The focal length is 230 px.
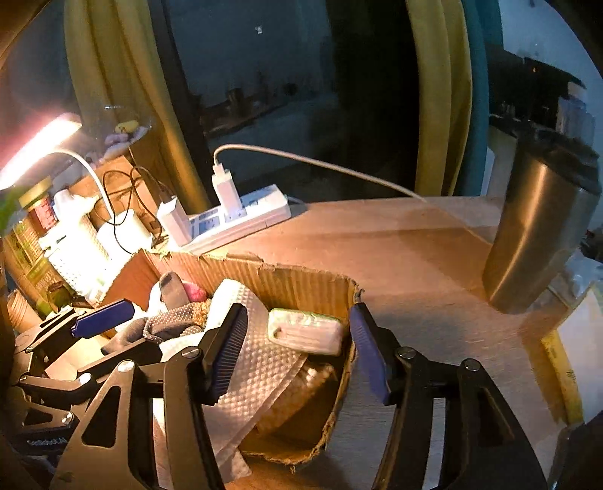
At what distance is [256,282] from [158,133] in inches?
14.78

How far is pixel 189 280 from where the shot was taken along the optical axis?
0.784 feet

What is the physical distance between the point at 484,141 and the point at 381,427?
0.899 m

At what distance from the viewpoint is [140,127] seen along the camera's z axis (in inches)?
12.74

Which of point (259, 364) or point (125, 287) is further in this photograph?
point (125, 287)

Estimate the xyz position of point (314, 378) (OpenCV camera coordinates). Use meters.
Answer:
(0.012, 0.088, 0.137)

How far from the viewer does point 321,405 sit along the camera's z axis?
0.139 metres

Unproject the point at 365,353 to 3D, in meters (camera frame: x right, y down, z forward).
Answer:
(0.028, 0.044, 0.086)

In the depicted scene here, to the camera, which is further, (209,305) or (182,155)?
(182,155)

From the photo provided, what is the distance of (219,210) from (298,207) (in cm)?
12.3

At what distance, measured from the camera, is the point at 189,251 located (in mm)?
303

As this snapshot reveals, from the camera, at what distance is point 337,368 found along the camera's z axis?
145 millimetres

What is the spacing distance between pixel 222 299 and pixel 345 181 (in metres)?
0.639

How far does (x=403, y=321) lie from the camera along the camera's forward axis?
7.48 inches

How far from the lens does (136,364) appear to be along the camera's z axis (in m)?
0.063

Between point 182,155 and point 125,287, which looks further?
point 182,155

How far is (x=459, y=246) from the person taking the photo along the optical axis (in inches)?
9.16

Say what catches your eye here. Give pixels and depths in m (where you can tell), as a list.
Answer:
- pale packet (305,332): 0.137 m
- desk (433,264): 0.225 m
- metal tumbler (539,234)
